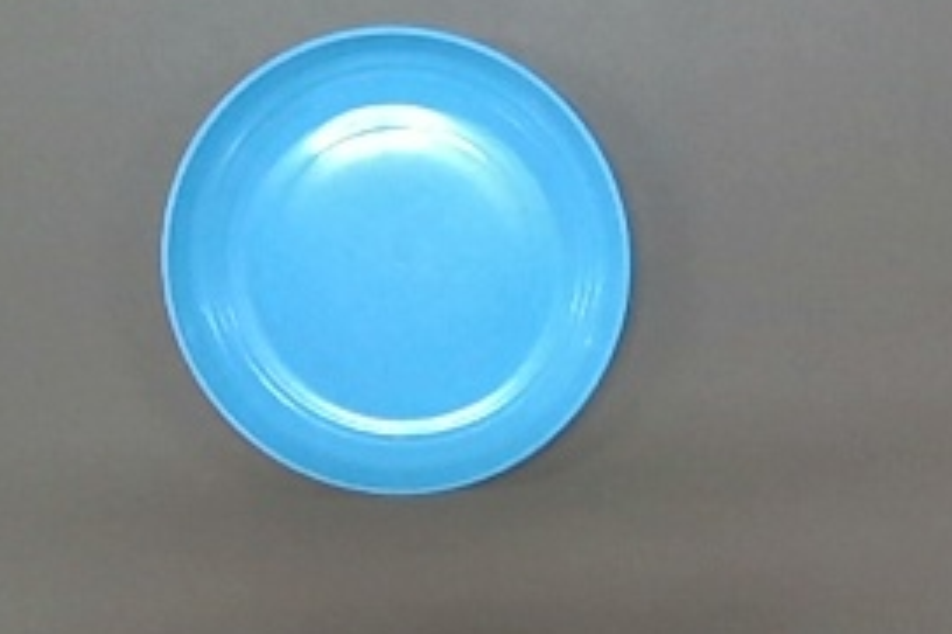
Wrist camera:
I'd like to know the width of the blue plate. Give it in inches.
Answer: 7.8 inches, roughly.
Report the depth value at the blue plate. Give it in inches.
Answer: Close to 23.3 inches.
